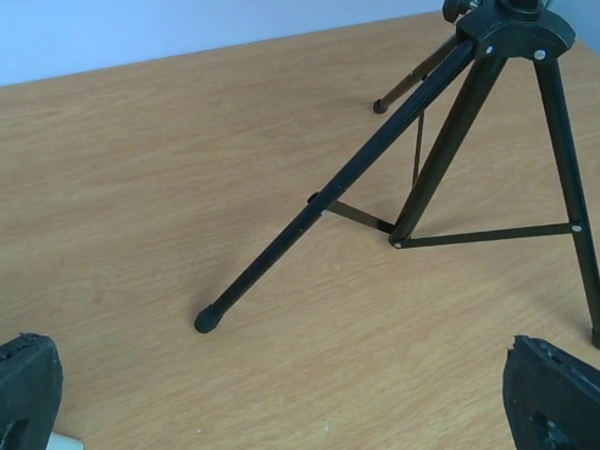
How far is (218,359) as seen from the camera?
0.407 meters

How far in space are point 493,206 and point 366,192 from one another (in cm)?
14.4

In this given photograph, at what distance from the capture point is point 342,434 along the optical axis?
0.387 meters

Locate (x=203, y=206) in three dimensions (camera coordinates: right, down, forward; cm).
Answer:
(-10.1, -1.9, 49.4)

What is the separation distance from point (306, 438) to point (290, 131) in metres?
0.338

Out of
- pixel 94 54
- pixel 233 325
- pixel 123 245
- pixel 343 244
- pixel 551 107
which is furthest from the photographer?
pixel 94 54

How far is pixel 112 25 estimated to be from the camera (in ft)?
1.829

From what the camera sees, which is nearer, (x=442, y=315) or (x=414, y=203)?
(x=414, y=203)

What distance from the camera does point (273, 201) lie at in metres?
0.508

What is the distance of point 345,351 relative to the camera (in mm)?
425

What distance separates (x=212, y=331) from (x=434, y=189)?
0.227 m

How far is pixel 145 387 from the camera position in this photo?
387 millimetres

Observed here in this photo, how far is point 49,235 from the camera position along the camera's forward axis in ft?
1.480

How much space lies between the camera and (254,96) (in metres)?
0.599

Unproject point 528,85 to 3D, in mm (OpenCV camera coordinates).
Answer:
(326, -199, 681)

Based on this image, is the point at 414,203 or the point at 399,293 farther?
the point at 399,293

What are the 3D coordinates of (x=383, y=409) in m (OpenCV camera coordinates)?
(0.068, 0.150, 0.402)

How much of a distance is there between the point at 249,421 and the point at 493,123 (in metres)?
0.474

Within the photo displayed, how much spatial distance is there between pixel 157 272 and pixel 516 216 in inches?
15.28

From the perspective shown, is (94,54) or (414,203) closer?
(414,203)

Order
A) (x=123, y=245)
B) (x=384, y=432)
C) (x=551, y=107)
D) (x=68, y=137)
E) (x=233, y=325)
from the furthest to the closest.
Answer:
1. (x=68, y=137)
2. (x=123, y=245)
3. (x=233, y=325)
4. (x=384, y=432)
5. (x=551, y=107)

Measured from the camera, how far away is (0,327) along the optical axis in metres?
0.397

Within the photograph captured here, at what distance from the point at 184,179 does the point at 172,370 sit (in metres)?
0.203
